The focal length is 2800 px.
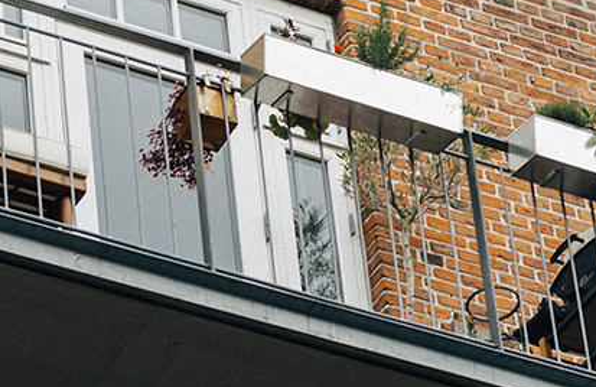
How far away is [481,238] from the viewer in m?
12.4

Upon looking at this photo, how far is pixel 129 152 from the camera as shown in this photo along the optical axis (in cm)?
1301

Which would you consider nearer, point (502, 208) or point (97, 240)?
point (97, 240)

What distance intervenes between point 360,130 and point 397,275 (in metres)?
0.91

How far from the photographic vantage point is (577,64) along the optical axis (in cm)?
1520

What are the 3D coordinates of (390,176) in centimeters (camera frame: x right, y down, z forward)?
(45, -8, 1364)

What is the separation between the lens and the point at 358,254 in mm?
13775

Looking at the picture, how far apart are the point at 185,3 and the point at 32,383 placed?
10.7 feet

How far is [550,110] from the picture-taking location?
13.7 metres

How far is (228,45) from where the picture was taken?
14.2 m

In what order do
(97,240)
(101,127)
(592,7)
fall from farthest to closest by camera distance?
(592,7)
(101,127)
(97,240)

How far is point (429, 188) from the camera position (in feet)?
44.3

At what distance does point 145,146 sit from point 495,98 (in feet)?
7.98

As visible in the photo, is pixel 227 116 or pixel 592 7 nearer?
pixel 227 116

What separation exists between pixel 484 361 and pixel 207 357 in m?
1.25

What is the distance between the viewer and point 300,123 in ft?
42.4

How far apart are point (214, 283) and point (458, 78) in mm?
3592

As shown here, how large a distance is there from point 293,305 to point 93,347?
85cm

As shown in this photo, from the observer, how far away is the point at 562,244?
1379 centimetres

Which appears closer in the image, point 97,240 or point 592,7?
point 97,240

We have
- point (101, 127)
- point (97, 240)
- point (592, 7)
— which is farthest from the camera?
point (592, 7)

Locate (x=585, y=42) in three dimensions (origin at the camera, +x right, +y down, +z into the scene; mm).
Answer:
(1571, -825, 15335)

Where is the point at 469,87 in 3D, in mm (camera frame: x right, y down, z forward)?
(898, -555, 14662)
